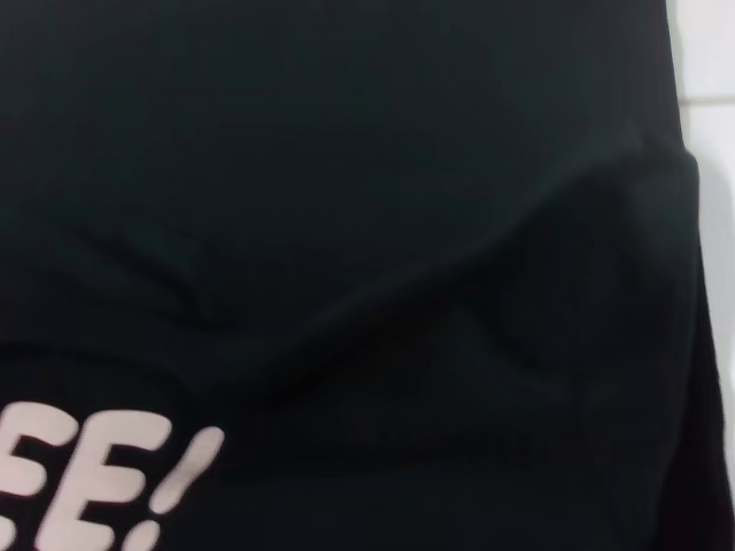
[request] Compare point 610,102 with point 716,450: which one is closer to the camera?
[reply] Point 716,450
[request] Now determine: point 624,268 or point 552,94, which is farther from the camera?
[reply] Point 552,94
[request] Let me know the depth of point 521,26.
[reply] 32.5 centimeters
